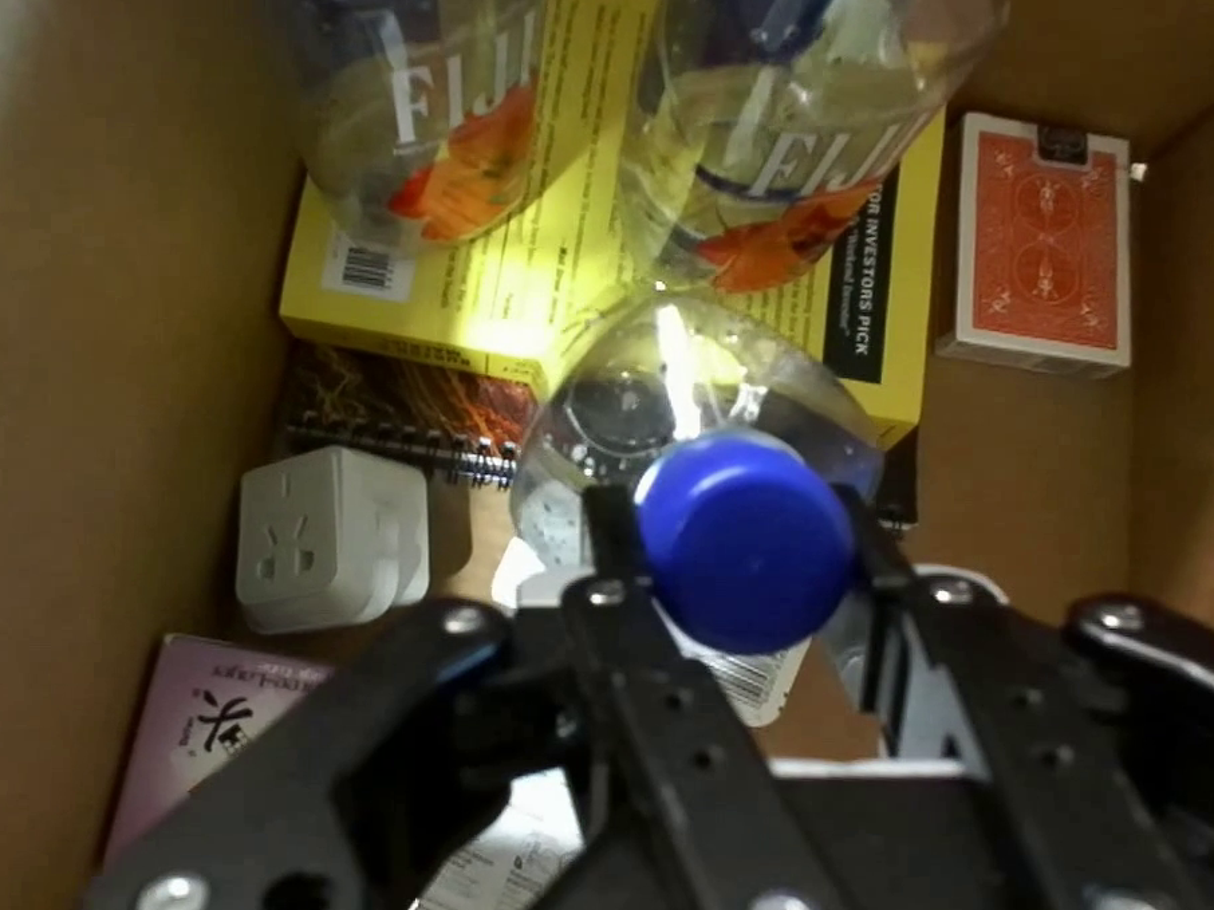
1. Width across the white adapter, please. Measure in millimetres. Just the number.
56
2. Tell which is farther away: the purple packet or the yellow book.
yellow book
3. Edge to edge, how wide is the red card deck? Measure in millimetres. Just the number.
64
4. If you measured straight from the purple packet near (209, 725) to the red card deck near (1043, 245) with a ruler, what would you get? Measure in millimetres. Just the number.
314
